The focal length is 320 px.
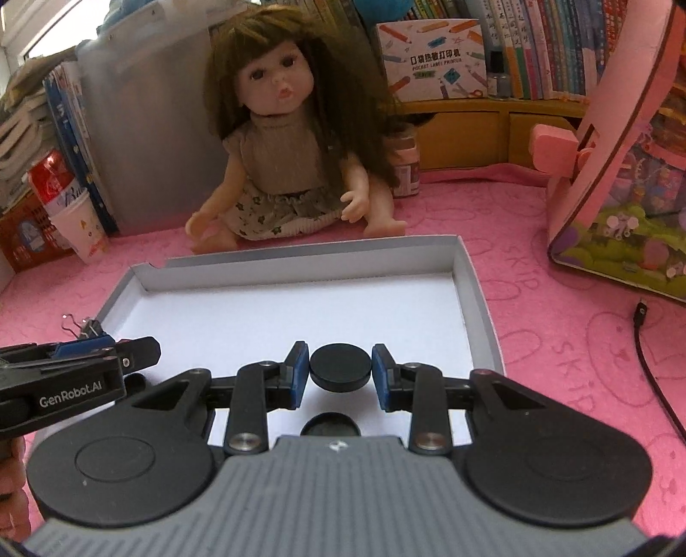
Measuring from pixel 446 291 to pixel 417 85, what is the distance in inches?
9.14

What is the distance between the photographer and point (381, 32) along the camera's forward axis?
264 millimetres

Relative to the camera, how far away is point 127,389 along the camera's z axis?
184 mm

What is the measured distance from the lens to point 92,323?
0.696ft

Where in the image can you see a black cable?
(650, 374)

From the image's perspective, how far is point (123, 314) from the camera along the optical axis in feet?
0.828

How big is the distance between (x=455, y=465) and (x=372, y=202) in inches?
9.81

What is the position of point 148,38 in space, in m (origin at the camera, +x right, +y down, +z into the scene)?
(-0.240, -0.296, 0.266)

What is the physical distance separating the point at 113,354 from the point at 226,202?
20.9cm

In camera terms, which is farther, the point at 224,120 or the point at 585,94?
the point at 585,94

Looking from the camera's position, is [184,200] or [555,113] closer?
[555,113]

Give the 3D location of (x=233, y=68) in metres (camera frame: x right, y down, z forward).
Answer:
(-0.085, -0.165, 0.210)

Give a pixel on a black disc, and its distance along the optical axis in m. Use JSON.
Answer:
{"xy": [340, 368], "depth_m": 0.145}

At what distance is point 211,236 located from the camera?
0.984 feet

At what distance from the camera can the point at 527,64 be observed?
268 mm

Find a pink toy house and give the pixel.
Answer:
(634, 163)

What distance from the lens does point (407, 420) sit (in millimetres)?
159

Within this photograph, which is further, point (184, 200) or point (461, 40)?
point (184, 200)

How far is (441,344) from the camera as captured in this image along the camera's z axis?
0.624ft

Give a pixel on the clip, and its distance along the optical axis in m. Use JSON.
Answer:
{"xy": [88, 330], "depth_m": 0.205}

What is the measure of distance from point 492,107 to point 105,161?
0.518m
